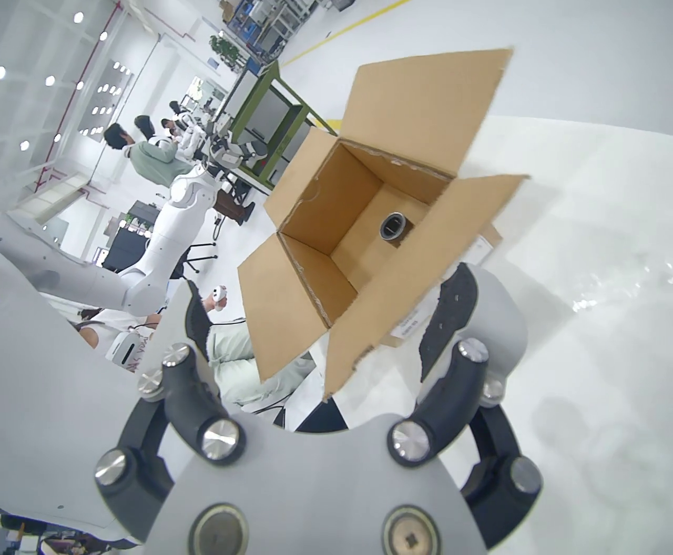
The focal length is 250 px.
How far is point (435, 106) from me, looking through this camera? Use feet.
The depth of point (435, 106) is 0.9 feet.
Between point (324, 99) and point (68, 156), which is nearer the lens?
Of point (68, 156) and point (324, 99), nearest the camera position is point (324, 99).
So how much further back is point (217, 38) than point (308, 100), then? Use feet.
Subtracting the depth of point (308, 100) from that of point (217, 38) gives 6.4 feet.
